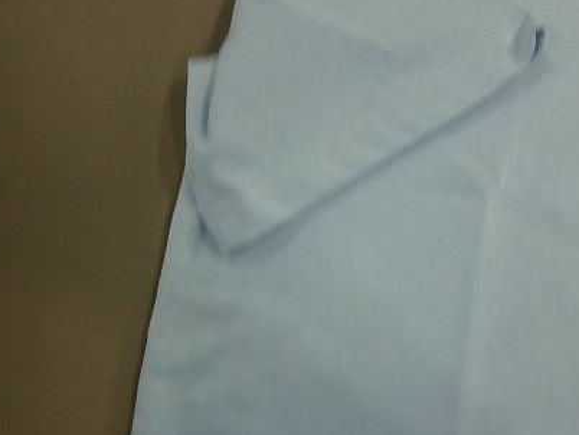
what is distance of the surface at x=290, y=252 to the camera Approx. 29.1 centimeters
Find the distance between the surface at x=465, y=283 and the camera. Approx. 30.1 centimeters
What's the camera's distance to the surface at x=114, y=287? Approx. 27.8 centimeters
